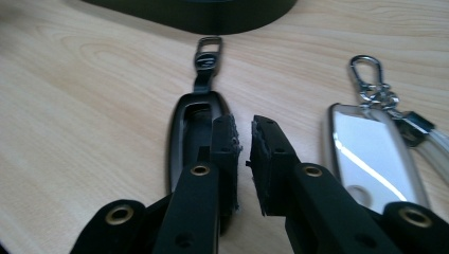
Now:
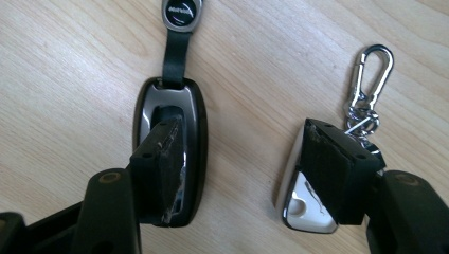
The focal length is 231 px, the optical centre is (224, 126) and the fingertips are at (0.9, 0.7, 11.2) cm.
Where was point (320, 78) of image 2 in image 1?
[325, 85]
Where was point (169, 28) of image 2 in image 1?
[198, 69]
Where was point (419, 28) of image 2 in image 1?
[387, 45]
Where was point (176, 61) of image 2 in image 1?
[203, 84]
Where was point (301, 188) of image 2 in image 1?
[351, 168]
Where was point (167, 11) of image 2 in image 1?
[196, 61]
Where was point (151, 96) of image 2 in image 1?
[184, 102]
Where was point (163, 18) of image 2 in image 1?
[194, 65]
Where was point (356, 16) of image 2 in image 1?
[332, 48]
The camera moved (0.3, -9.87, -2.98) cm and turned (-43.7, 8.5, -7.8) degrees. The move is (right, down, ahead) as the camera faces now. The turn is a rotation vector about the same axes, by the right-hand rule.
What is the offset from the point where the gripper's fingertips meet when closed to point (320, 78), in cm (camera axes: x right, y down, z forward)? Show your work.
In image 1: (325, 85)
Lens distortion: small
Without the rotation = (325, 85) rotated by (43.7, -8.5, 7.8) degrees = (353, -146)
Parallax in y = -146 - 78 = -224 px
Pixels from centre = -146 - 126 = -272 px
Depth = (focal length * move down - pixels from centre * move ahead) / parallax = (231 * (-9.87) - (-272) * (-2.98)) / (-224) = (-2279.97 - 810.56) / (-224) = -3090.53 / (-224) = 13.8 cm
Right of the camera = (x - centre x) * depth / focal length = (320 - 224) * 13.8 / 231 = 5.7 cm
Down from the camera = (y - centre y) * depth / focal length = (78 - 126) * 13.8 / 231 = -2.9 cm
Offset = (right, down, depth) - fingertips = (5.7, -2.9, 13.8) - (0.9, 0.7, 11.2) = (4.8, -3.6, 2.6) cm
Is that point where the fingertips would close? no
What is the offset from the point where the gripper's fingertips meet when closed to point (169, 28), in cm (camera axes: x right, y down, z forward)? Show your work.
In image 1: (198, 69)
Lens distortion: small
Without the rotation = (198, 69) rotated by (43.7, -8.5, 7.8) degrees = (158, -260)
Parallax in y = -260 - 28 = -288 px
Pixels from centre = -260 - 126 = -386 px
Depth = (focal length * move down - pixels from centre * move ahead) / parallax = (231 * (-9.87) - (-386) * (-2.98)) / (-288) = (-2279.97 - 1150.28) / (-288) = -3430.25 / (-288) = 11.9 cm
Right of the camera = (x - centre x) * depth / focal length = (169 - 224) * 11.9 / 231 = -2.8 cm
Down from the camera = (y - centre y) * depth / focal length = (28 - 126) * 11.9 / 231 = -5.0 cm
Offset = (right, down, depth) - fingertips = (-2.8, -5.0, 11.9) - (0.9, 0.7, 11.2) = (-3.7, -5.7, 0.7) cm
Is that point where the fingertips would close? no
